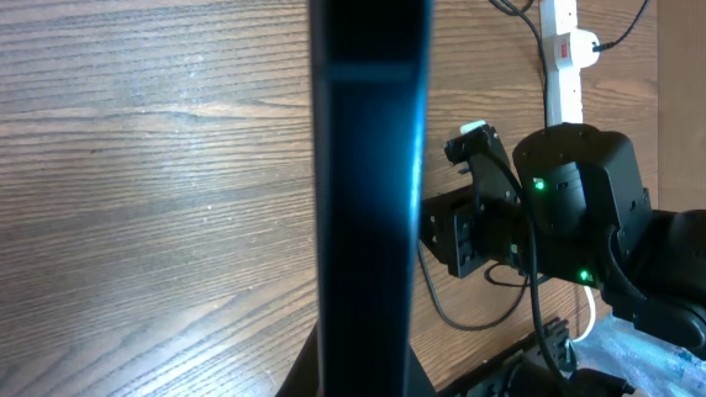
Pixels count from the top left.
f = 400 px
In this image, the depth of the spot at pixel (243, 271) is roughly 35 centimetres.
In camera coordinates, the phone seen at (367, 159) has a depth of 5 centimetres.
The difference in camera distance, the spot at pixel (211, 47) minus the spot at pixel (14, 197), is 6 centimetres.
